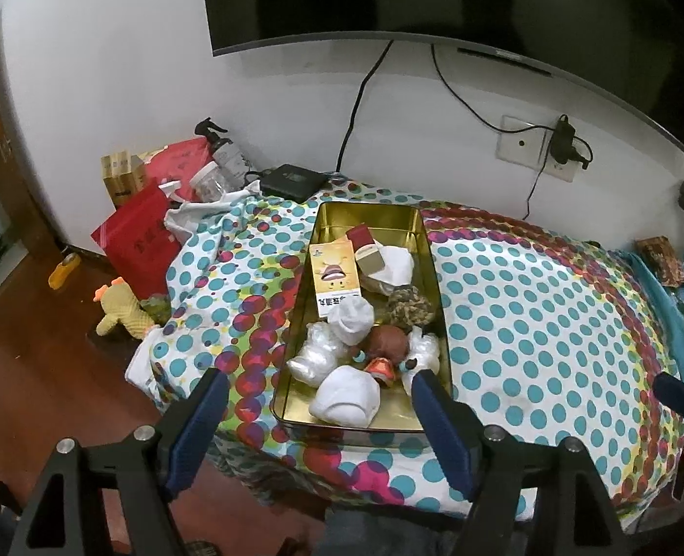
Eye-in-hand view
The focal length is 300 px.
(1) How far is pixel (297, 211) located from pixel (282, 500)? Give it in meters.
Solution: roughly 0.728m
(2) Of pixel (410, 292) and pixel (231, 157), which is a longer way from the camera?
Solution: pixel (231, 157)
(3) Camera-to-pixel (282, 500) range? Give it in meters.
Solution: roughly 0.633m
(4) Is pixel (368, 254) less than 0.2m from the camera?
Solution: nope
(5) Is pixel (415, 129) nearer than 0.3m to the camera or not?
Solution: nope
